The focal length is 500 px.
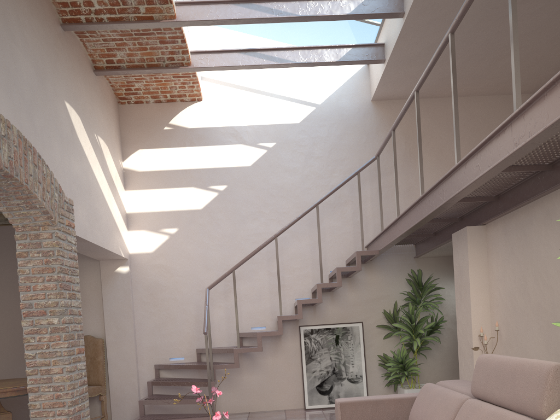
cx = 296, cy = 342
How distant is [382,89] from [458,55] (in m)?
1.07

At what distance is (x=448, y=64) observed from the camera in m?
6.09

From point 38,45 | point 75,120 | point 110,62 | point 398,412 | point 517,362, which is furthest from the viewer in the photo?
point 110,62

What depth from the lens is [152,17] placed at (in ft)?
16.4

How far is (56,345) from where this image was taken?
4594mm

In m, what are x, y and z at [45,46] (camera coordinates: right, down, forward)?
(-2.33, -2.74, 4.59)

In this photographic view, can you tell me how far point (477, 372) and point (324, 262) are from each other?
4.41 m

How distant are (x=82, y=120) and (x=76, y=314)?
2.22m

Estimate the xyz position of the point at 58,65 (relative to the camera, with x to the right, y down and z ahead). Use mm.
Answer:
(-2334, -2705, 4849)

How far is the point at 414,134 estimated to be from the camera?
700 centimetres

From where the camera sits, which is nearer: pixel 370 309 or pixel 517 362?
pixel 517 362

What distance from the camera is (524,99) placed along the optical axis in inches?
277

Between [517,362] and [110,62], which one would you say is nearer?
[517,362]

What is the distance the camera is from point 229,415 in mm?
6818

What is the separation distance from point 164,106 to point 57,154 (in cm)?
263

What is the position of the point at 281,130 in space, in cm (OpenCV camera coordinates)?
(-21, -296, 692)

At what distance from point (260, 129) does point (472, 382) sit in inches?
211

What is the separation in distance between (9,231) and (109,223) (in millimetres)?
1794

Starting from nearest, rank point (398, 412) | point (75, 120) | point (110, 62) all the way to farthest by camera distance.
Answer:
1. point (398, 412)
2. point (75, 120)
3. point (110, 62)

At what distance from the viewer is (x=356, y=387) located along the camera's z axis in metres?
6.90

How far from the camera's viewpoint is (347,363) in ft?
22.7

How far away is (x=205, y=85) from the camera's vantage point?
22.5 ft

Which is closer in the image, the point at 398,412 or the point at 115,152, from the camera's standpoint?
the point at 398,412
